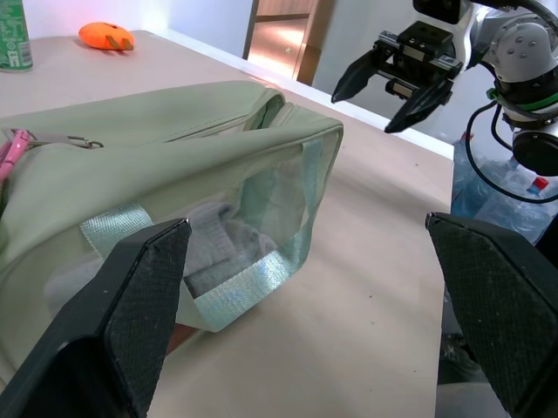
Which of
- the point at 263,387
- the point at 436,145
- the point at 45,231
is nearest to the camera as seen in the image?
the point at 45,231

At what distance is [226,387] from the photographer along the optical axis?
220 mm

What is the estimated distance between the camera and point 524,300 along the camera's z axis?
0.063m

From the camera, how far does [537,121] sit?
36.4 centimetres

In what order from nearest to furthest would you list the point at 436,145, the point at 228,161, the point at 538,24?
the point at 228,161
the point at 538,24
the point at 436,145

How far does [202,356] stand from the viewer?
232 mm

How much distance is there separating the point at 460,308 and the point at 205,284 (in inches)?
7.11

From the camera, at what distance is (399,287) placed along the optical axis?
0.333m

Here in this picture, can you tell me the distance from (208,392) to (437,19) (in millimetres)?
354

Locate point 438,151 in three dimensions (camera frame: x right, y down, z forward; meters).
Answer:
(0.293, -0.109, 0.654)

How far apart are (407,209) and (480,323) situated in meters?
0.395

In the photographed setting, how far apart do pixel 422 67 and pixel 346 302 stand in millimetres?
225

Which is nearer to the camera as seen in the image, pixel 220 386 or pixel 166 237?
pixel 166 237

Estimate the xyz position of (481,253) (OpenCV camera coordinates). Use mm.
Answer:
(44, 10, 77)

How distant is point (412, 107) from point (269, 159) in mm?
160

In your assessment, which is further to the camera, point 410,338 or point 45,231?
point 410,338

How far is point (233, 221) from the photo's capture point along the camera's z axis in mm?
270

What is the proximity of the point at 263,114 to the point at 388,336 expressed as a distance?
20.5 centimetres

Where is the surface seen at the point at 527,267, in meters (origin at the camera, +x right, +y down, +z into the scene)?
(0.047, 0.012, 0.066)

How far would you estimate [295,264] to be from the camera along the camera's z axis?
0.823 feet

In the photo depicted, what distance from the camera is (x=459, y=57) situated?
1.024 ft

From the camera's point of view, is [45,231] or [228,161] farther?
[228,161]

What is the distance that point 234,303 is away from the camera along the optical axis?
223mm
